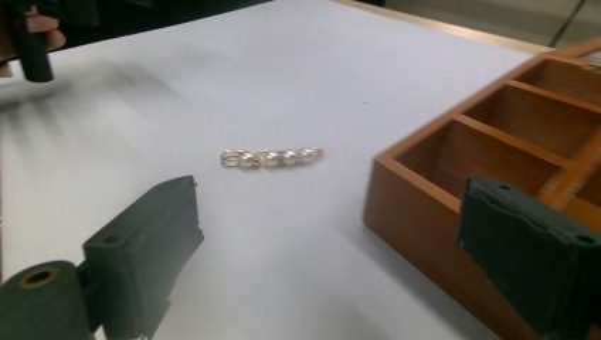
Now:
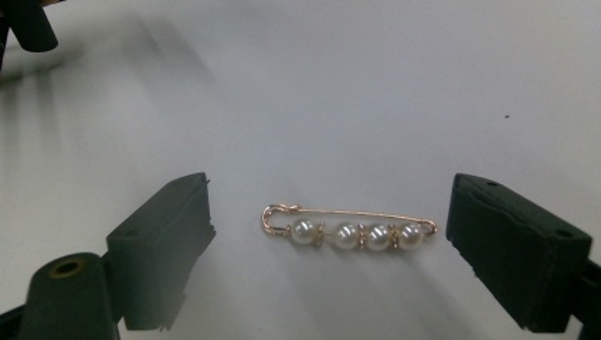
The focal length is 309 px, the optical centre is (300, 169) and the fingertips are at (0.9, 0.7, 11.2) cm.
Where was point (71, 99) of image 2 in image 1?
[70, 114]
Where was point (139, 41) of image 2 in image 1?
[117, 78]
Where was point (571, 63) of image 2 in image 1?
[399, 76]
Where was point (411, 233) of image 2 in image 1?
[308, 152]
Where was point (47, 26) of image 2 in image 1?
[47, 64]
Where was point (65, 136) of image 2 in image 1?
[71, 138]
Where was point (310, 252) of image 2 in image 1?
[252, 169]
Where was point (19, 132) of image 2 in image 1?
[28, 139]
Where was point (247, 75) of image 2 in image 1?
[204, 93]
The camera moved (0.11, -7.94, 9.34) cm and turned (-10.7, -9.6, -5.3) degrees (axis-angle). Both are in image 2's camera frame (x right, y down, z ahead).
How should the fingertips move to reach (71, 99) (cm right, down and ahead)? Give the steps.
Match in image 1: (70, 114)
Lens distortion: small
Without the rotation = (70, 114) rotated by (10.7, 9.6, 5.3) degrees = (140, 42)
Disparity in x = 140 - 71 = 69 px
Pixels from centre = 140 - 300 = -160 px
Depth = (focal length * move right - pixels from centre * move ahead) / disparity = (309 * 0.11 - (-160) * 9.34) / 69 = (33.99 - (-1494.4)) / 69 = 1528.39 / 69 = 22.2 cm
Right of the camera = (x - centre x) * depth / focal length = (71 - 300) * 22.2 / 309 = -16.5 cm
Down from the camera = (y - centre y) * depth / focal length = (99 - 169) * 22.2 / 309 = -5.0 cm
From the fingertips = (right, down, depth) - fingertips = (-16.5, -5.0, 22.2) - (0.9, 0.7, 11.2) = (-17.4, -5.7, 11.0) cm
Is that point where the fingertips would close? no
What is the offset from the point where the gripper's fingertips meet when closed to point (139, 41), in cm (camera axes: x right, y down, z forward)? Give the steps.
Match in image 1: (117, 78)
Lens distortion: small
Without the rotation = (117, 78) rotated by (10.7, 9.6, 5.3) degrees = (182, 7)
Disparity in x = 182 - 139 = 43 px
Pixels from centre = 182 - 300 = -118 px
Depth = (focal length * move right - pixels from centre * move ahead) / disparity = (309 * 0.11 - (-118) * 9.34) / 43 = (33.99 - (-1102.12)) / 43 = 1136.11 / 43 = 26.4 cm
Right of the camera = (x - centre x) * depth / focal length = (139 - 300) * 26.4 / 309 = -13.8 cm
Down from the camera = (y - centre y) * depth / focal length = (41 - 169) * 26.4 / 309 = -10.9 cm
From the fingertips = (right, down, depth) - fingertips = (-13.8, -10.9, 26.4) - (0.9, 0.7, 11.2) = (-14.7, -11.6, 15.2) cm
Is that point where the fingertips would close? no
